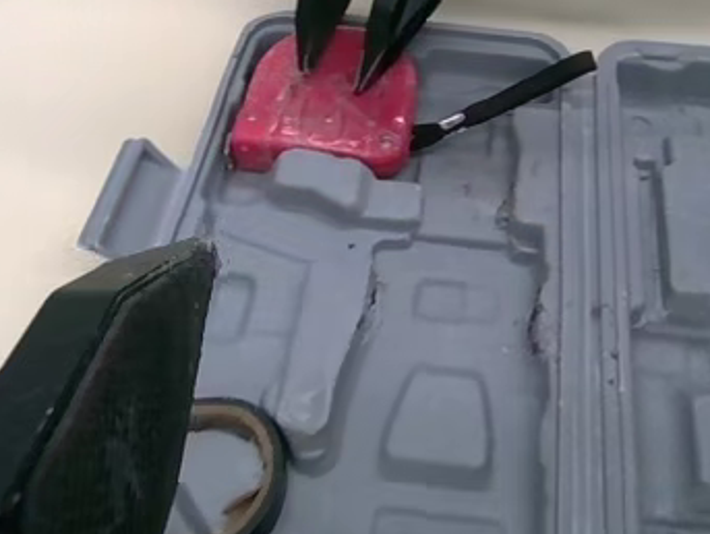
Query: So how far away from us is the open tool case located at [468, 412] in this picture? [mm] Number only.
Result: 223
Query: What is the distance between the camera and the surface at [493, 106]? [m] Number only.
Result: 0.266
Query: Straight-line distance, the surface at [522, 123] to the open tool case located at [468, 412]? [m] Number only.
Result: 0.101
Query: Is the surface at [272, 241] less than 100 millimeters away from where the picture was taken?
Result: nope
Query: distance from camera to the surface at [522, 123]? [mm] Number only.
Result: 268
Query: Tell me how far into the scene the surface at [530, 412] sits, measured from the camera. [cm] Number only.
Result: 22.1
